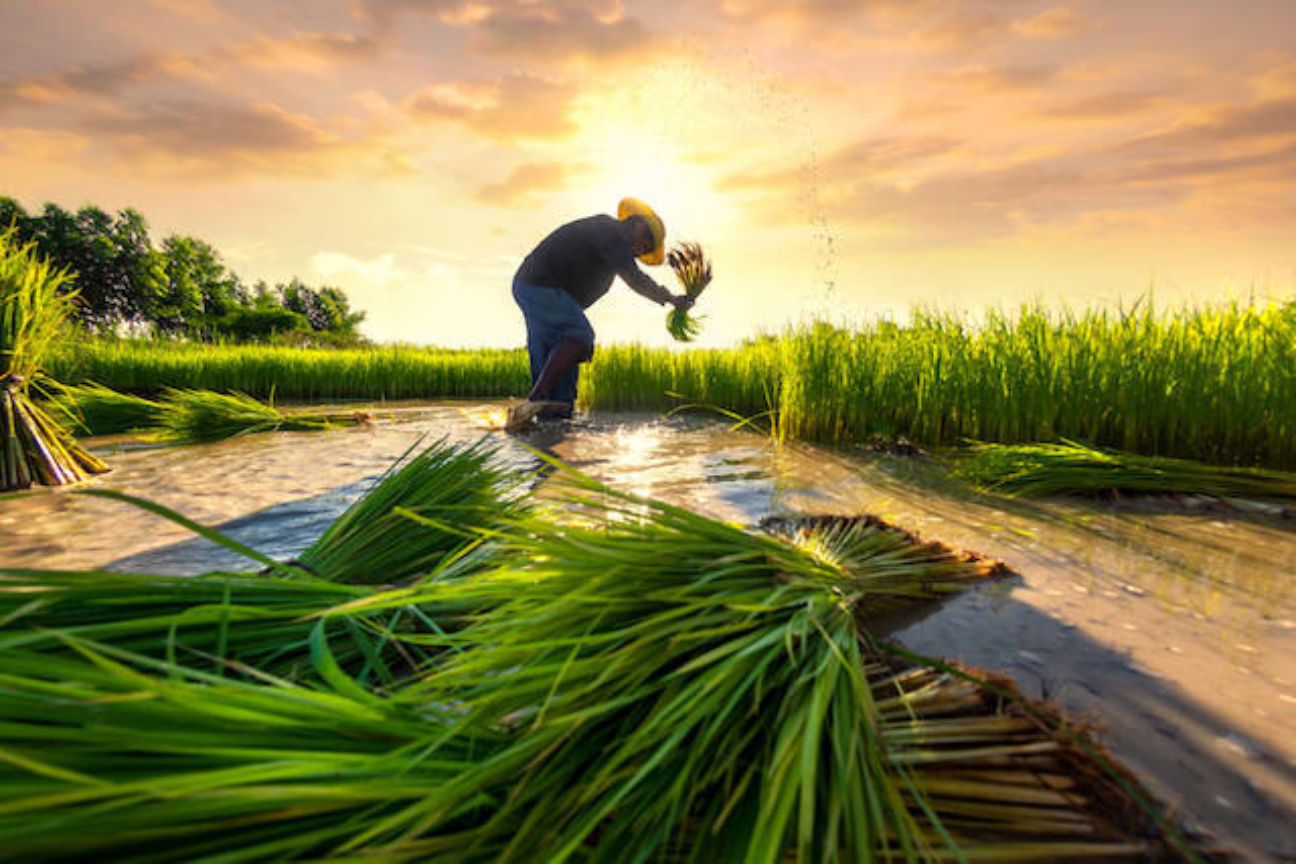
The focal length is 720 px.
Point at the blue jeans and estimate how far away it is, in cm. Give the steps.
Position in the image: (553, 330)
Opposite edges: (539, 286), (574, 403)
Apparent size = √((574 - 539)² + (403 - 286)²) = 122 px
Physical size ≈ 59.6 cm
Depth = focal length × physical size / apparent size = 720 × 59.6 / 122 = 351.7 cm
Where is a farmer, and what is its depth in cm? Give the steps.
Position in the image: (578, 288)
Opposite edges: (527, 399), (636, 199)
Apparent size = √((636 - 527)² + (399 - 199)²) = 228 px
Physical size ≈ 111.6 cm
Depth = focal length × physical size / apparent size = 720 × 111.6 / 228 = 352.4 cm
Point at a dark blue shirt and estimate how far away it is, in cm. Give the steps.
Position in the image: (588, 262)
Opposite edges: (527, 255), (669, 292)
Apparent size = √((669 - 527)² + (292 - 255)²) = 147 px
Physical size ≈ 71.5 cm
Depth = focal length × physical size / apparent size = 720 × 71.5 / 147 = 350.2 cm
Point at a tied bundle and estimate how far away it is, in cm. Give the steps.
Position in the image: (693, 286)
Opposite edges: (683, 340), (691, 243)
Apparent size = √((691 - 683)² + (340 - 243)²) = 97 px
Physical size ≈ 46.5 cm
Depth = focal length × physical size / apparent size = 720 × 46.5 / 97 = 345.2 cm
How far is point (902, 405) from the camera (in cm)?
254.9
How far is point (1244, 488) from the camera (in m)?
1.780
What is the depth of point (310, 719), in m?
0.884
